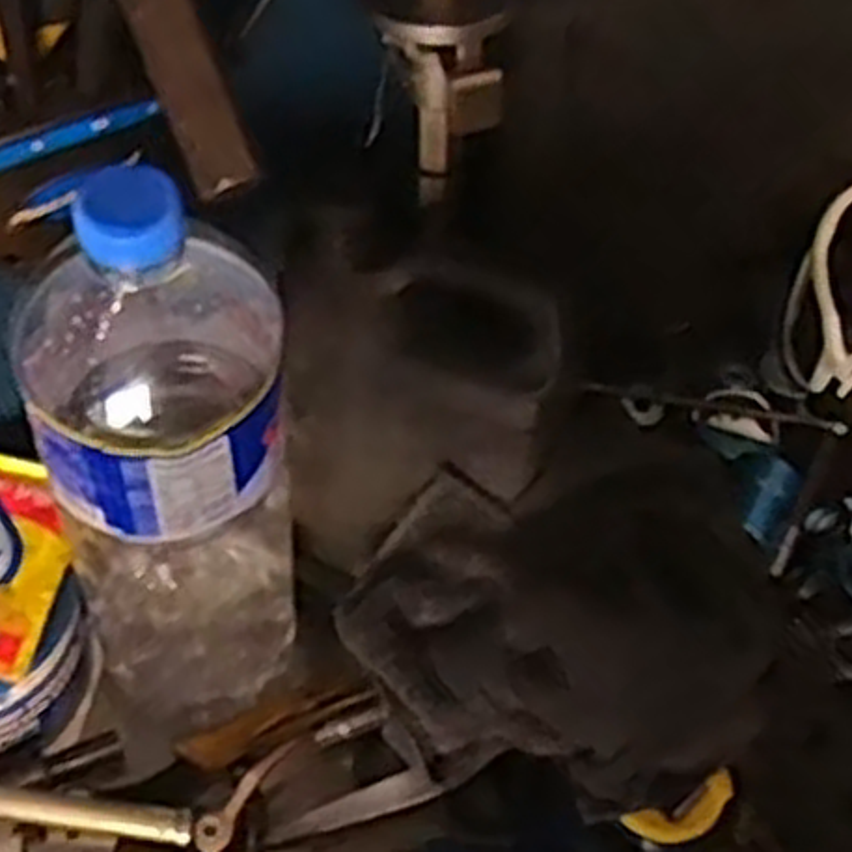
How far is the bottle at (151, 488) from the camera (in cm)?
51.2
